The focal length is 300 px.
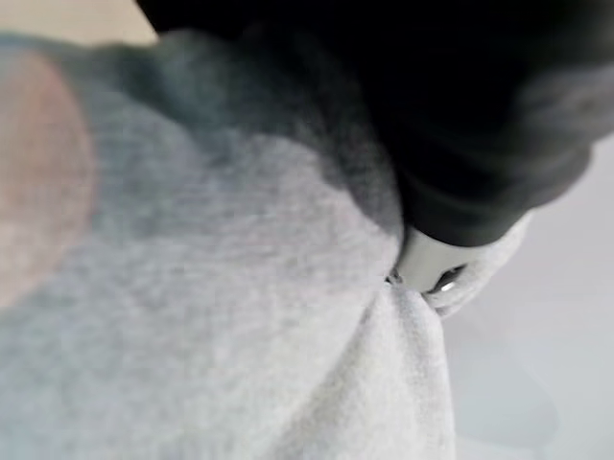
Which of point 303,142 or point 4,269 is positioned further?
point 303,142

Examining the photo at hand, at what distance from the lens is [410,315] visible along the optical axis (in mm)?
104

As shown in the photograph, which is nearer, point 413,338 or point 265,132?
point 265,132

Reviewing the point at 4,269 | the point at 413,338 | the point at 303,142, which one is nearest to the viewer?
the point at 4,269

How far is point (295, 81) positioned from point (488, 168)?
0.05 meters

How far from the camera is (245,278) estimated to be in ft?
0.21

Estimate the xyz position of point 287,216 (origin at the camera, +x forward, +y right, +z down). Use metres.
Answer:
(0.068, -0.006, -0.007)

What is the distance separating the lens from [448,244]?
84mm

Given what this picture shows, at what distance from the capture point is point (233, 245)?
0.206 feet

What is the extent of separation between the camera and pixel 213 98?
0.06 meters

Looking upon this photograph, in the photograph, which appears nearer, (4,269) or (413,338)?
(4,269)

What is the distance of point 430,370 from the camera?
0.11m

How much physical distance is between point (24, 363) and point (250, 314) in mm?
35

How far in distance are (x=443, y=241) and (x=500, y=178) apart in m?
0.02

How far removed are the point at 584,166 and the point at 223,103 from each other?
0.276 ft

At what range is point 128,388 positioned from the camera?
0.05 metres

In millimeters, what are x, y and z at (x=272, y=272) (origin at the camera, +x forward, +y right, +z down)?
(66, -9, 6)

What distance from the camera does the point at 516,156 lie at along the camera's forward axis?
61 millimetres

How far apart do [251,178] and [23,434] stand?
56 mm

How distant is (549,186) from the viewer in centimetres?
7.0

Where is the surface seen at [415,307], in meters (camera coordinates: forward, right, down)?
(0.107, 0.036, 0.021)

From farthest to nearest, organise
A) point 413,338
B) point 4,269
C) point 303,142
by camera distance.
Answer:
point 413,338 > point 303,142 > point 4,269
